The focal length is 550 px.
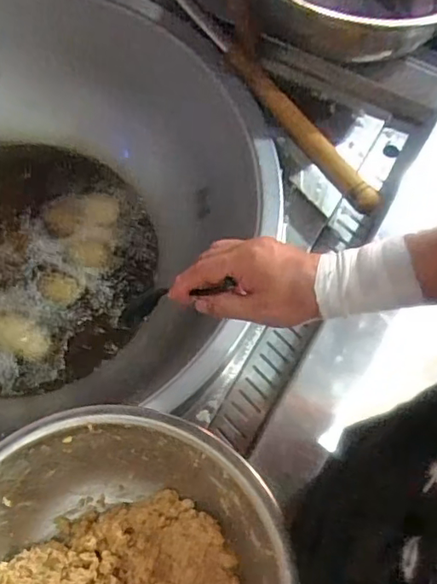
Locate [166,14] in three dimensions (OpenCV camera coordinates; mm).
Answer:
(-86, -394, 922)

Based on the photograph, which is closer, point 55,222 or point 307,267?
point 307,267

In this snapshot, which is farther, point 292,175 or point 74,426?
point 292,175

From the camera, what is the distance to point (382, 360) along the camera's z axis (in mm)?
721

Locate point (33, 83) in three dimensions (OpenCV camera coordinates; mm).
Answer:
(-313, -337, 975)

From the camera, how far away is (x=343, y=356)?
2.362ft

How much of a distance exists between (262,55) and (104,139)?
0.272 m

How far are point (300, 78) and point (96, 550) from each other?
0.763m

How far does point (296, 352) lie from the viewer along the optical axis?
0.753 m

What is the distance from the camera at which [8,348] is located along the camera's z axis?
835 mm

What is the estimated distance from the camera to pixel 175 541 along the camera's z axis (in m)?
0.548

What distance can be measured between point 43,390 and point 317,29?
2.026ft

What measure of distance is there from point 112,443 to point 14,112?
2.176 ft

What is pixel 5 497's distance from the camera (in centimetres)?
55.6

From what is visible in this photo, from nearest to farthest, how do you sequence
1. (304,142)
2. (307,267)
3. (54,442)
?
(307,267) → (54,442) → (304,142)

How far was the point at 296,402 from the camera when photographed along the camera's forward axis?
27.02 inches

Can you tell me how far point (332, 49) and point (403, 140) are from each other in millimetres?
169

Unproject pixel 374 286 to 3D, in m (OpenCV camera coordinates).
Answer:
(0.124, 0.002, 0.488)

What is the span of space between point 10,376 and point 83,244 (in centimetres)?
25.5

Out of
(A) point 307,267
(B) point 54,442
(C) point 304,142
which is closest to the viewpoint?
(A) point 307,267

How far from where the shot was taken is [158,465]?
1.925 feet

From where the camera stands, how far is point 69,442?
568 millimetres

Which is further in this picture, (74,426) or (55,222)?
(55,222)
